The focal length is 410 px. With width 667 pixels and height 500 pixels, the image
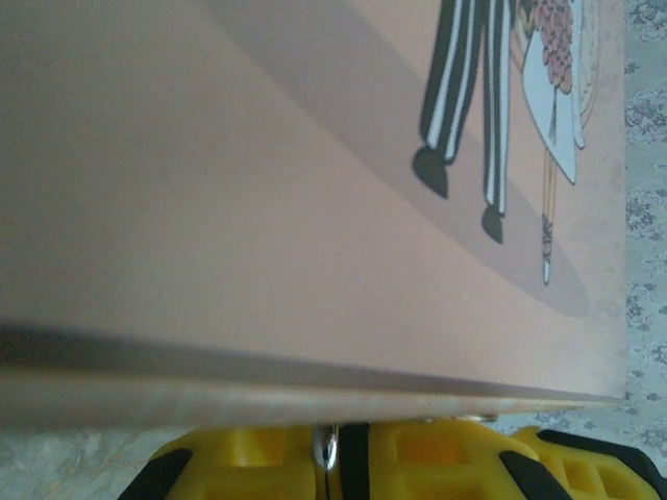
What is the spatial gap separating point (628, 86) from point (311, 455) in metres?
0.60

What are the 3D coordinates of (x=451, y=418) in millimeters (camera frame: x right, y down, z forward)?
(21, 29, 71)

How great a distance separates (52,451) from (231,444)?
88 millimetres

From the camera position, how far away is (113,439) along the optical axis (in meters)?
0.13

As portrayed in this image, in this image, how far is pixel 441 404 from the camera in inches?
2.77

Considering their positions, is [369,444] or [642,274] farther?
[642,274]

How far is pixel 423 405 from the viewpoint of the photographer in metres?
0.07

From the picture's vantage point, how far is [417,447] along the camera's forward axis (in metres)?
0.07

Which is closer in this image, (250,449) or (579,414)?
(250,449)

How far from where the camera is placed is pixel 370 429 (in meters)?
0.07

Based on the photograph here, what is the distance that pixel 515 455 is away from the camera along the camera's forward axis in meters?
0.06

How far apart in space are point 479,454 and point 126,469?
5.07 inches

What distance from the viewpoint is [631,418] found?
52.3 centimetres

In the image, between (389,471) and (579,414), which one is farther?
(579,414)

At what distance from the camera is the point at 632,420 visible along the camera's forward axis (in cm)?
52.3

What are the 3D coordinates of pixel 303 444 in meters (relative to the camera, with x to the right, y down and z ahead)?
(-0.004, 0.030, 0.064)

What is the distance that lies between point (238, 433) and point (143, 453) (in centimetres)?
10.4

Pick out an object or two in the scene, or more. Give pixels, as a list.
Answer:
- thin metal strip (326,448)
